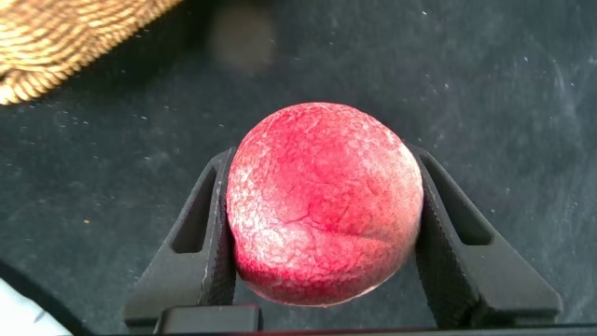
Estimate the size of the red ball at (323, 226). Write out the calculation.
Physical size ≈ 6.2 cm
Edge pixels: (321, 305), (328, 104)
Size in pixels = sqrt((328 - 321)^2 + (305 - 104)^2) = 201 px
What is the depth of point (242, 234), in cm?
8.6
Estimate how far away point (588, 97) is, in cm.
23.9
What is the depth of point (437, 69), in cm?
18.7
